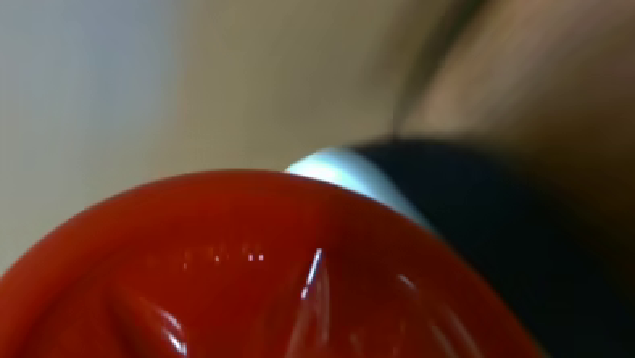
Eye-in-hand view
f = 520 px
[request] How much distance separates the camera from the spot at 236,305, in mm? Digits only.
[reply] 77
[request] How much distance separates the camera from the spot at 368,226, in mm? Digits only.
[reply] 83
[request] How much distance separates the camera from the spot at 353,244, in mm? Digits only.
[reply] 81
